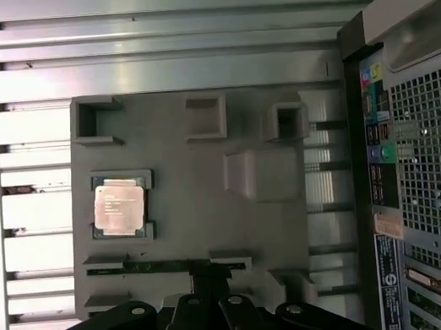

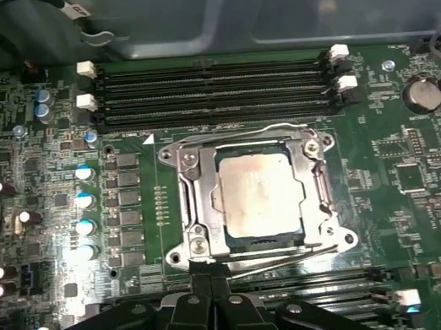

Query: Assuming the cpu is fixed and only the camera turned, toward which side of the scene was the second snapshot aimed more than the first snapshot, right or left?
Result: Left
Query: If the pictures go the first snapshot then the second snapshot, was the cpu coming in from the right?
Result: No
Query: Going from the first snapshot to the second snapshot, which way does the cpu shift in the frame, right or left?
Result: Right
